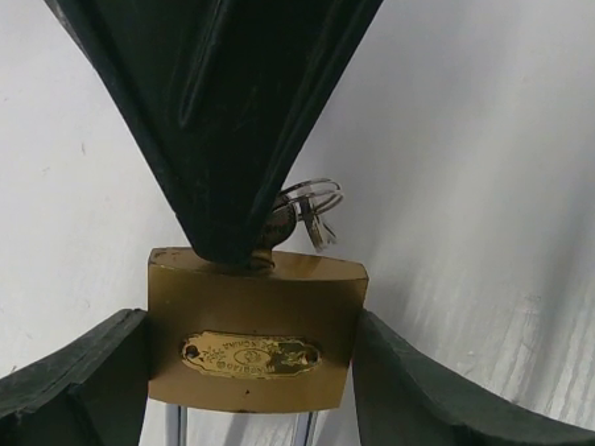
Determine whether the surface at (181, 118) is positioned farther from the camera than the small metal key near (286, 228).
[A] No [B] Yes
[A]
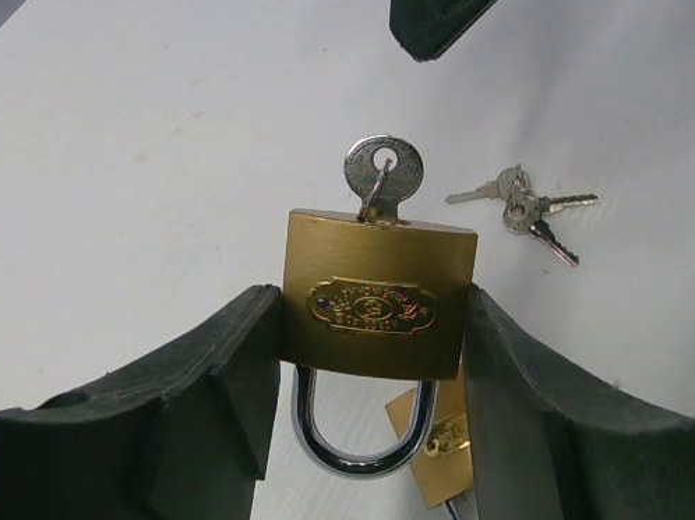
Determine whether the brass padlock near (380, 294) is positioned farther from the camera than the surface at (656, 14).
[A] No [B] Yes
[A]
